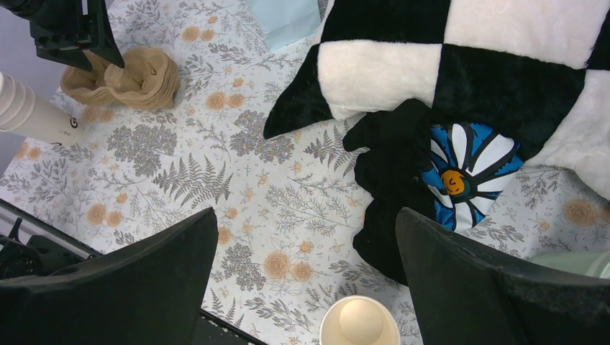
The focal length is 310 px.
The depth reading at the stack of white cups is 508 mm.
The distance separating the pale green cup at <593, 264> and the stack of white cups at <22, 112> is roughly 798 mm.
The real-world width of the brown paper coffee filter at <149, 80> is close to 126 mm.
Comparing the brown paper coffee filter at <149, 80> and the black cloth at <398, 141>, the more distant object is the brown paper coffee filter.
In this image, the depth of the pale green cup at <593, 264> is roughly 295 mm.
